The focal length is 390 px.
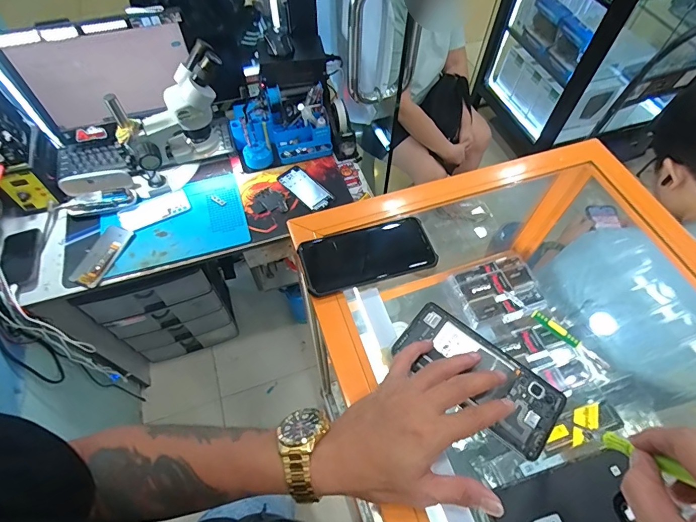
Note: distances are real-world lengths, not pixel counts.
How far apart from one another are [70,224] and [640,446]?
110.9 centimetres

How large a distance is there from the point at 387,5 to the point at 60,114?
77.0cm

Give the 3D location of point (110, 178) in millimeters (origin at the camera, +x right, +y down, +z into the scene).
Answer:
(-579, -201, 948)

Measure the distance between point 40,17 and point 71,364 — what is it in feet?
3.131

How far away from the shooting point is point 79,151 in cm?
95.1

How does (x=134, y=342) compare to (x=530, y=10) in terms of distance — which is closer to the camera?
(x=134, y=342)

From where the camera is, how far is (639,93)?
1.560 meters

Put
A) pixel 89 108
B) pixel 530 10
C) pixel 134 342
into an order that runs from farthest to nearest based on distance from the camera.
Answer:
pixel 530 10 → pixel 134 342 → pixel 89 108

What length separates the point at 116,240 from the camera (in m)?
0.909

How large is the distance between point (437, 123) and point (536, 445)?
1.163 metres

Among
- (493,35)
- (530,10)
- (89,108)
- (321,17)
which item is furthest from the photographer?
(493,35)

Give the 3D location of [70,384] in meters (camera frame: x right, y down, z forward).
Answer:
(-0.702, 0.313, 0.985)

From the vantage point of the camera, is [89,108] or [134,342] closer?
[89,108]

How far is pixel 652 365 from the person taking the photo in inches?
26.27

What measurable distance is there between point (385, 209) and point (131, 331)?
1.084 meters

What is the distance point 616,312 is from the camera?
684mm

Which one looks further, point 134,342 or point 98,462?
point 134,342

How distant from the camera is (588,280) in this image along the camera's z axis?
698mm

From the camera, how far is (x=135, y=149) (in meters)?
0.837

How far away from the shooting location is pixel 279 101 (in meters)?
1.013

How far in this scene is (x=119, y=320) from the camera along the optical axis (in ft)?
3.790

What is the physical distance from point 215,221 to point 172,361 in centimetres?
77.9

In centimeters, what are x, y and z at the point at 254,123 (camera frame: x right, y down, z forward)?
(-24.1, -35.6, 100.3)
